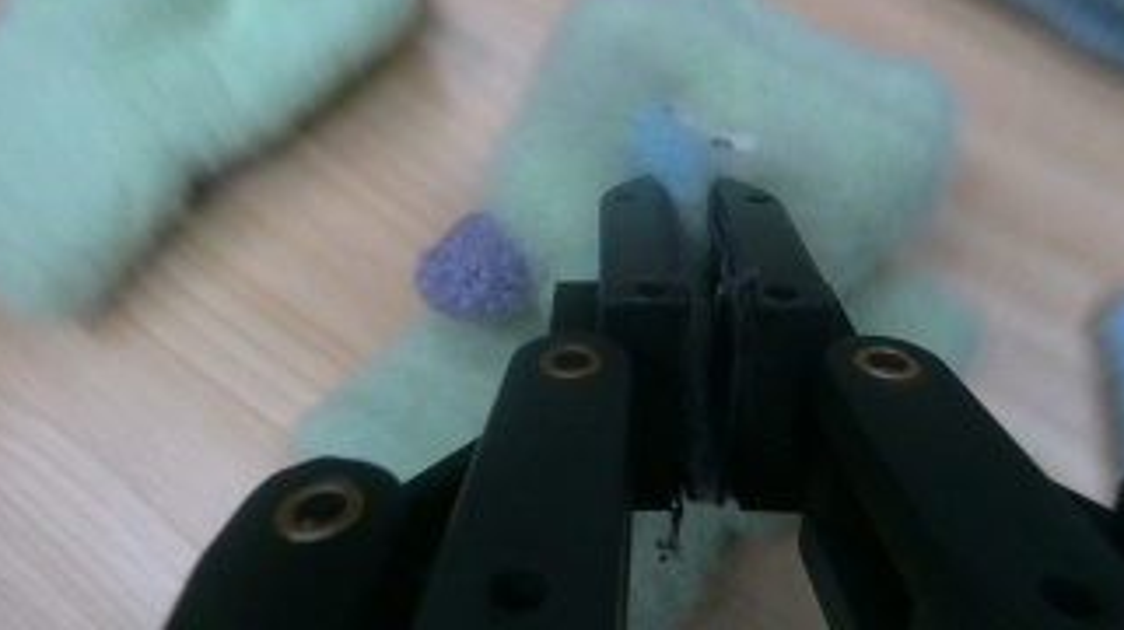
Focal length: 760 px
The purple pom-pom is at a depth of 11.1cm.
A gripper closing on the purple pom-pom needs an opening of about 1.5cm.
